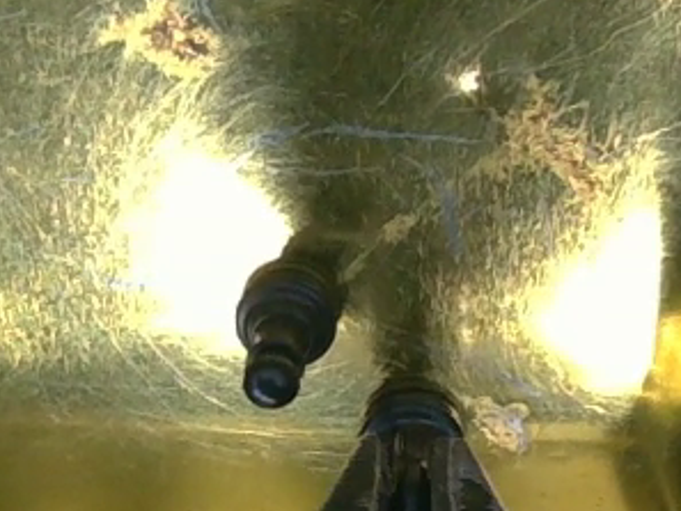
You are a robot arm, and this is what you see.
Compared with the point at <622, 99>, the point at <65, 470> is farther from the lens by 0.037 meters.
The depth of the point at <533, 390> is 0.164 meters.
The point at <221, 470> has a depth from the camera of 0.176 meters.
Along the camera's viewing axis, the point at <283, 19> is 0.141 meters out.
The estimated depth of the point at <611, 232> from the camera is 0.150 meters.
The point at <457, 246> is at a depth of 0.153 meters.
